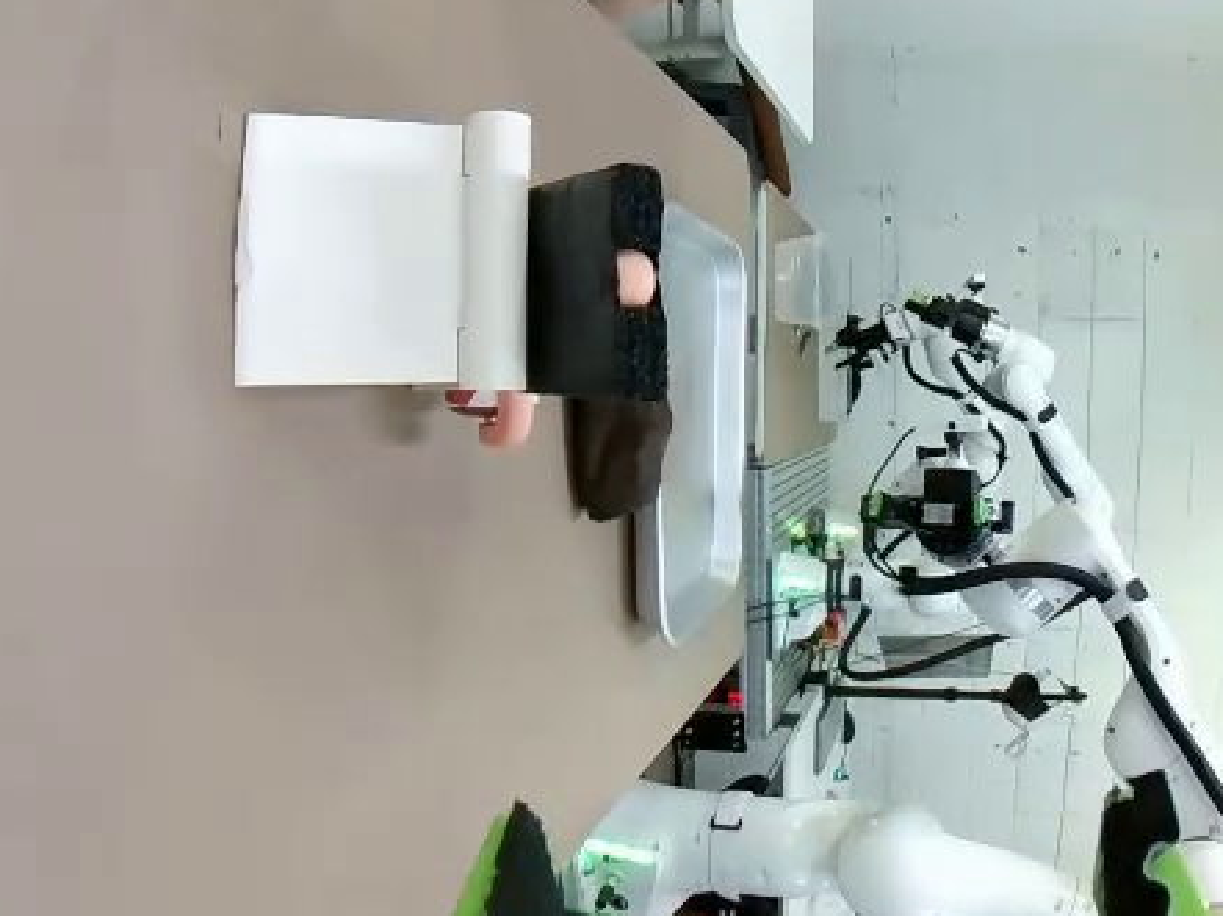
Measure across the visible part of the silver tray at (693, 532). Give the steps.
Physical span ≈ 37.2 cm
Edge pixels: (686, 638), (696, 217)
Apparent span = √((696 − 686)² + (638 − 217)²) = 421 px
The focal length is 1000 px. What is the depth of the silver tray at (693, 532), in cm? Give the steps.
Distance = focal length × physical span ÷ apparent span = 1000 × 37.2 ÷ 421 = 88.4 cm
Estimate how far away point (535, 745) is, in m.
0.61
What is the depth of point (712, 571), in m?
1.01
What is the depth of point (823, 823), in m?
1.05
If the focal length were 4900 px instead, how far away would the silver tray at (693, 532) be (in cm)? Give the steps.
Distance = focal length × physical span ÷ apparent span = 4900 × 37.2 ÷ 421 = 433.0 cm
